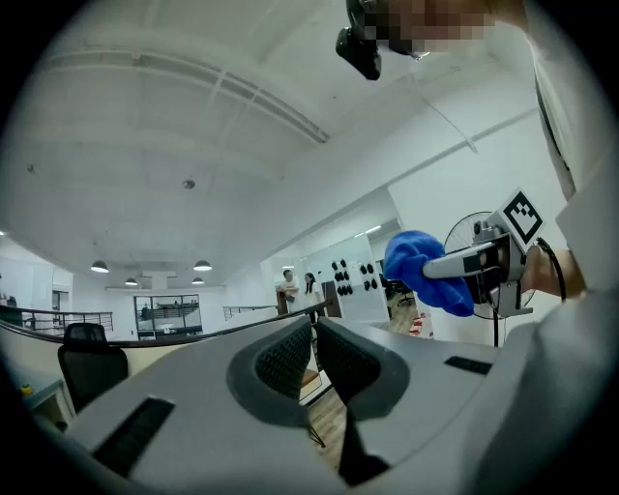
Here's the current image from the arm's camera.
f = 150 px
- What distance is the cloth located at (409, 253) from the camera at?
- about 0.17 m
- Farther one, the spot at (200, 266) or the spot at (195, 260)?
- the spot at (195, 260)
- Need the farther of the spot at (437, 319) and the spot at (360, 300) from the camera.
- the spot at (360, 300)
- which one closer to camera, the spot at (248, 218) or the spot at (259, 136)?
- the spot at (259, 136)
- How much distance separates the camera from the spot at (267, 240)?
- about 3.06 m
